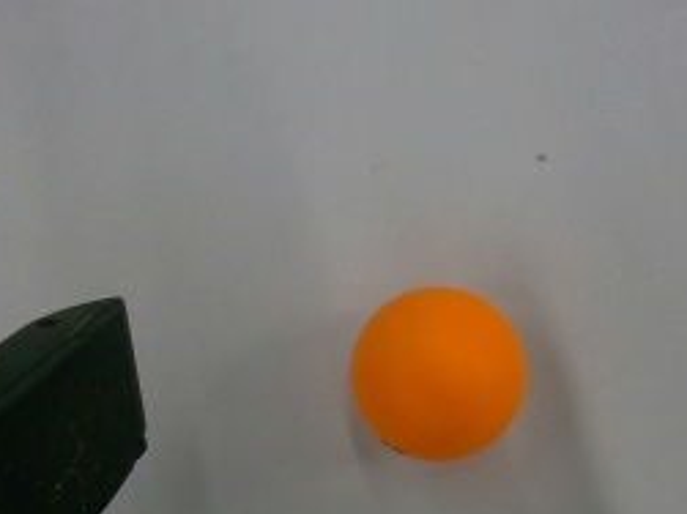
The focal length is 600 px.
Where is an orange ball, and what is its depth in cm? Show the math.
Position in the image: (439, 373)
Endpoints: (351, 373), (526, 373)
Span in the image = 526 - 351 = 175 px
Physical span ≈ 3.8 cm
Distance from the camera = focal length * physical span / span in the image = 600 * 3.8 / 175 = 13.0 cm
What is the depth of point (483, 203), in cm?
16.4
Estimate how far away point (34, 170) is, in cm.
17.2
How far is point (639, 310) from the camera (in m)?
0.158
